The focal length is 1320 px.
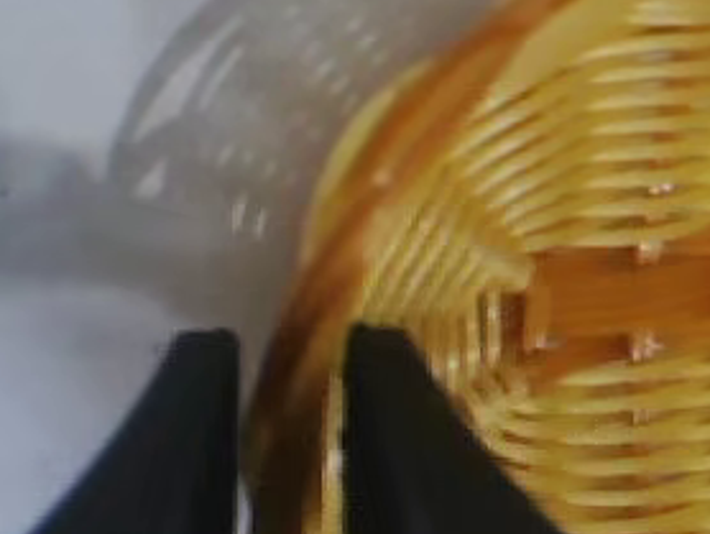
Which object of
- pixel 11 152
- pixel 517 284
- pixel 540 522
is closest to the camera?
pixel 540 522

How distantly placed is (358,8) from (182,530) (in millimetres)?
80

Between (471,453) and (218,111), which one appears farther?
(218,111)

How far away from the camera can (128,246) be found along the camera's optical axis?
14.5 cm

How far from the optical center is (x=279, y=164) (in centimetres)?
15.2

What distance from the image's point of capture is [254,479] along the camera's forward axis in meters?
0.124

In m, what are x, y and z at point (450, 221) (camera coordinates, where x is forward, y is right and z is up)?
(0.146, 0.010, 0.005)

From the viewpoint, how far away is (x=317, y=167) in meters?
0.155

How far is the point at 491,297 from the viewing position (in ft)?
0.510

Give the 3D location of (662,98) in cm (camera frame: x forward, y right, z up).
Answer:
(15.7, 3.6, 2.0)

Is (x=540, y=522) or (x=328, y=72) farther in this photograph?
(x=328, y=72)

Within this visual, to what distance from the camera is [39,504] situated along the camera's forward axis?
0.148m

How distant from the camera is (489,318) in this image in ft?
0.515

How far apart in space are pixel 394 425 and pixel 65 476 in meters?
0.059

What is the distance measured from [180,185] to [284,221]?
15 millimetres

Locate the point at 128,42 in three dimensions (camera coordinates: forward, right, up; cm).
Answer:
(13.8, -2.4, 2.4)

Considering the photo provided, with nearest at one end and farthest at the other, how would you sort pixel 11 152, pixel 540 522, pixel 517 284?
pixel 540 522 < pixel 11 152 < pixel 517 284

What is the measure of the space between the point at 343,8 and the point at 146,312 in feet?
0.136

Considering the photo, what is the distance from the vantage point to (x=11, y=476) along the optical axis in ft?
0.475

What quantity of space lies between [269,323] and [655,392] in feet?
0.166

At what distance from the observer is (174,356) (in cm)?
11.5

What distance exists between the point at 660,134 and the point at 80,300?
0.232 ft

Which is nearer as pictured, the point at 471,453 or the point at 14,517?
the point at 471,453
